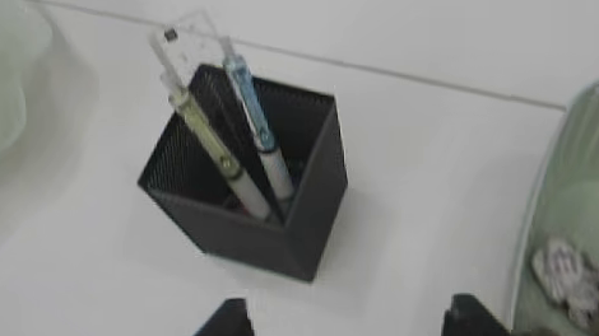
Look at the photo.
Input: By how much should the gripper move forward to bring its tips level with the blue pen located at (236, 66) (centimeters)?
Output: 19.2
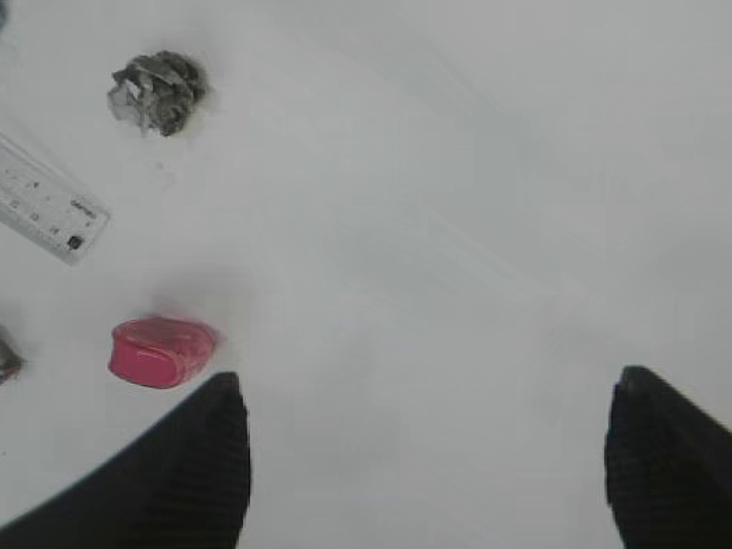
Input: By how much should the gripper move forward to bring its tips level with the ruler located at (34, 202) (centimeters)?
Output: 19.6
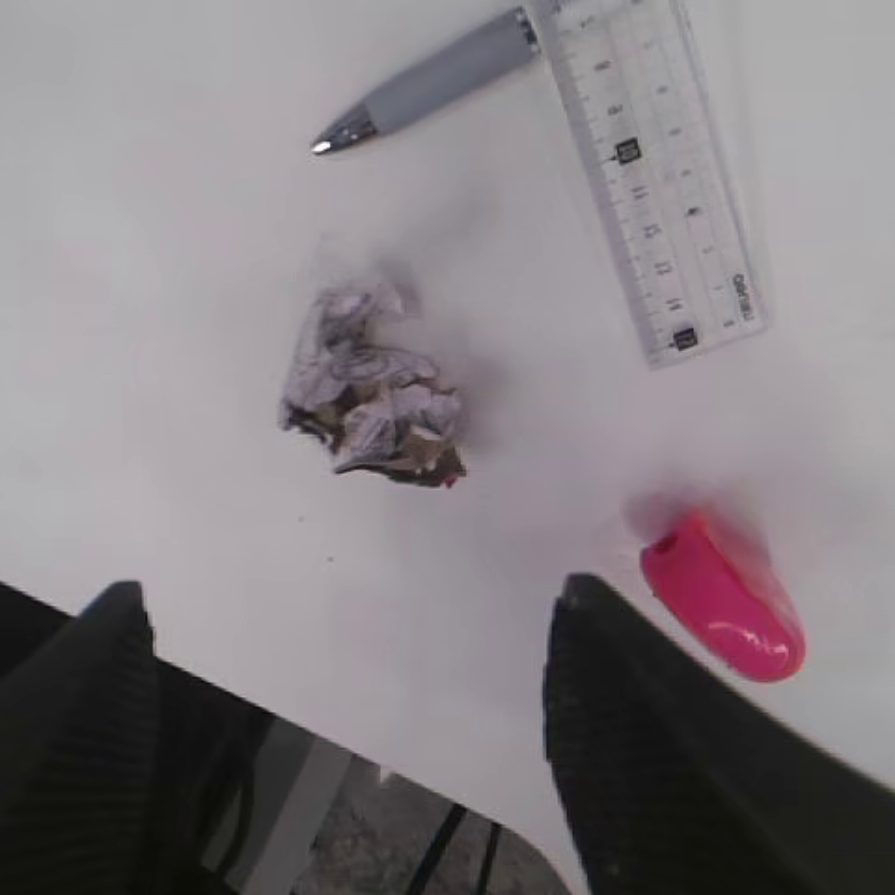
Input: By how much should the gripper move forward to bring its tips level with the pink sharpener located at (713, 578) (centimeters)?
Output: 7.9
